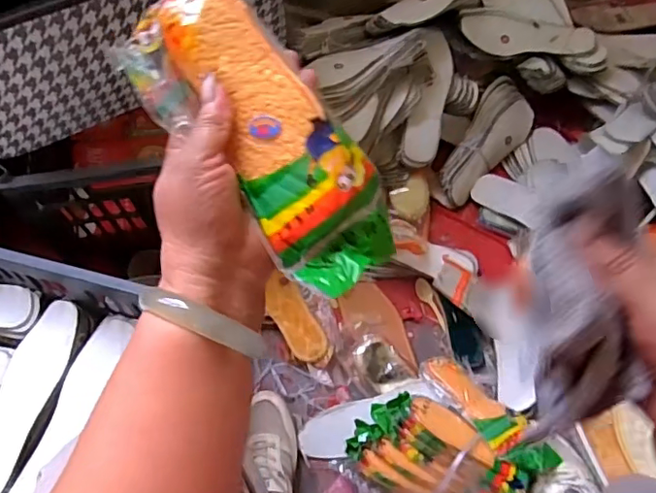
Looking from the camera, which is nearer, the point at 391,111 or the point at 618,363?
the point at 618,363

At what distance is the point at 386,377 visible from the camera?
0.805 meters

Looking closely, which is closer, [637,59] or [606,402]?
[606,402]

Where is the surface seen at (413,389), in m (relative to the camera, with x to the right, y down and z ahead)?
(0.119, 0.201, 0.796)

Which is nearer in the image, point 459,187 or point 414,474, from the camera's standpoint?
point 414,474

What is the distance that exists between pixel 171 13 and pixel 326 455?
0.603 m

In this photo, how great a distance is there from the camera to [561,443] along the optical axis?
2.528 feet

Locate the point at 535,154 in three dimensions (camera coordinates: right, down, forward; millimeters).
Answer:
(358, -160, 982)

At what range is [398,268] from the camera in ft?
2.900

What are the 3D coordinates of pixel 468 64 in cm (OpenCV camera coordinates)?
(25.0, -32.8, 100.3)

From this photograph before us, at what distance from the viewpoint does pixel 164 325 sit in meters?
0.275

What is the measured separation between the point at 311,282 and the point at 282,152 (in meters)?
0.075

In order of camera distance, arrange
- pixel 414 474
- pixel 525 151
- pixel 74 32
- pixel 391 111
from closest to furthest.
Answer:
pixel 74 32, pixel 414 474, pixel 391 111, pixel 525 151

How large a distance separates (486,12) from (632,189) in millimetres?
390

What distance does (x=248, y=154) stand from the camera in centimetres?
31.2

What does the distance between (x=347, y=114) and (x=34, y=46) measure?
434 millimetres

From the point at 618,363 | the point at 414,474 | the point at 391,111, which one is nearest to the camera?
the point at 618,363

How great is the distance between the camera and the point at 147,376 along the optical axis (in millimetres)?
267

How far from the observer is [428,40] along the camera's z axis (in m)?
0.935

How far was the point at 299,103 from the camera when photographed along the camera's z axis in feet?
0.999

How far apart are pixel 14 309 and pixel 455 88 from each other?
0.747 meters

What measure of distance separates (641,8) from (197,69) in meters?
1.081

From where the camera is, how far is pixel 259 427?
0.734 m
